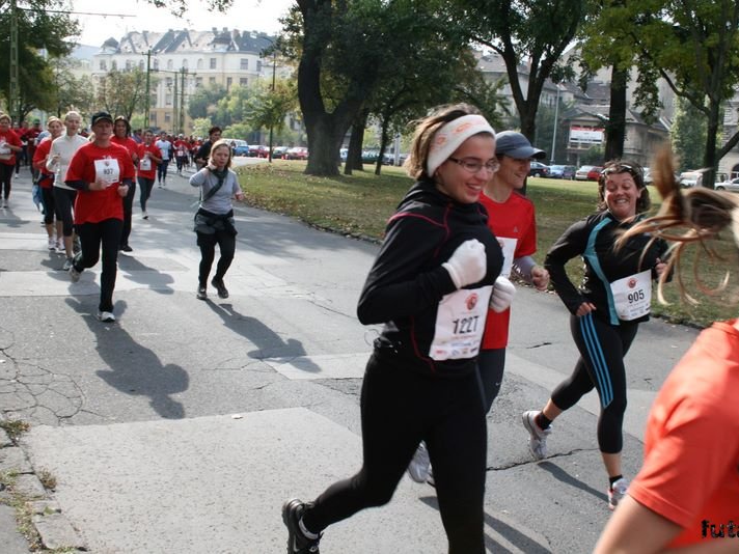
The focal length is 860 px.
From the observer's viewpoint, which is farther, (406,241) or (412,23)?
(412,23)

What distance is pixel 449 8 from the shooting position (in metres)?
29.1

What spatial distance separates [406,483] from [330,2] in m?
34.6

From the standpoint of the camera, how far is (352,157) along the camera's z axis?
47392mm

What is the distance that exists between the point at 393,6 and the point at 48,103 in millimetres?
30672

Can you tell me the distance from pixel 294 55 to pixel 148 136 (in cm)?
1716

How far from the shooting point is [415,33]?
107ft

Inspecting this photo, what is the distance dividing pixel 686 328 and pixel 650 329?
0.46 m

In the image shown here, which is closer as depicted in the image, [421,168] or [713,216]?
[713,216]

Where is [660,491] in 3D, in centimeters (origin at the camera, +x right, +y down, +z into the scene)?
(56, 41, 164)

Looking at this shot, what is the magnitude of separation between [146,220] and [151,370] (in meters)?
11.1

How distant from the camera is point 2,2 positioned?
4759 centimetres

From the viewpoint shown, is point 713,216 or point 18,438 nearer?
point 713,216

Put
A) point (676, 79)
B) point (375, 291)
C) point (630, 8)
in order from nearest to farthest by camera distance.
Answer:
1. point (375, 291)
2. point (630, 8)
3. point (676, 79)

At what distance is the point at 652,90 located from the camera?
1215 inches

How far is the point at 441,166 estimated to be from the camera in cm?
317

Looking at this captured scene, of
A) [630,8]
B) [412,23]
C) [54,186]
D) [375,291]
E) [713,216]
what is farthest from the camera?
[412,23]

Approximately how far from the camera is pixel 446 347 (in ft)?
10.2

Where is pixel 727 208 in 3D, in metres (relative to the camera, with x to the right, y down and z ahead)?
(0.84, -0.16, 2.01)

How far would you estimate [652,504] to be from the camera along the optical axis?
64.9 inches

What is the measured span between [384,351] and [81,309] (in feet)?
21.0

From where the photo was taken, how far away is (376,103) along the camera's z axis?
43.2 m

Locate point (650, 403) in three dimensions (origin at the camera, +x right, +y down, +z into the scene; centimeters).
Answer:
(222, 100, 676)
